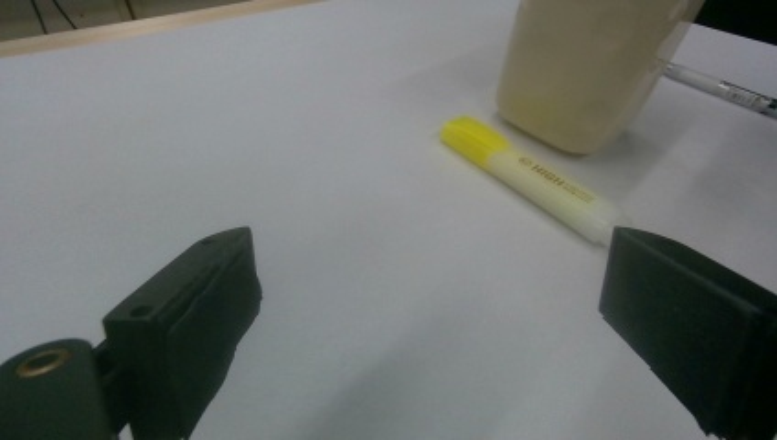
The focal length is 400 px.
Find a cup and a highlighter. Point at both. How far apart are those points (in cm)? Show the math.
Cup: at (587, 70), depth ≈ 21.7 cm
Highlighter: at (532, 180), depth ≈ 21.9 cm
Gap in the image plane ≈ 6.7 cm
Depth gap = 21.9 - 21.7 = 0.2 cm
Straight-line distance = sqrt(gap in the image plane^2 + depth gap^2) = sqrt(6.7^2 + 0.2^2) = 6.7 cm
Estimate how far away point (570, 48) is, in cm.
21.7
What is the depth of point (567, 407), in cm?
14.8
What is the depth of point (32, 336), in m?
0.154
